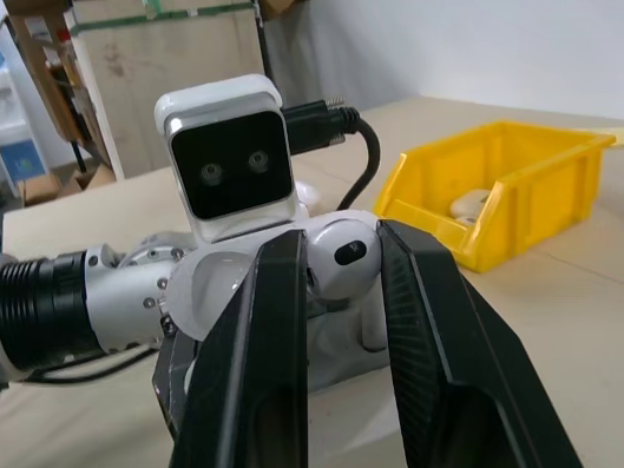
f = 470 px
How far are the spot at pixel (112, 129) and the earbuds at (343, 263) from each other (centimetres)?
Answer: approx 112.2 centimetres
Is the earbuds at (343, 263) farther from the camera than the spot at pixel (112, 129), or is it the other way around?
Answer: It would be the spot at pixel (112, 129).
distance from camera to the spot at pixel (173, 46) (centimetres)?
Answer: 107.6 centimetres from the camera.
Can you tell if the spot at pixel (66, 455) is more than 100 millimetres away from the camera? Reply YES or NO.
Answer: YES
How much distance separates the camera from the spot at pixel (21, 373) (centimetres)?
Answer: Maybe 23.3 centimetres.
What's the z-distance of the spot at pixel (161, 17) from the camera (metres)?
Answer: Approximately 1.037 metres.
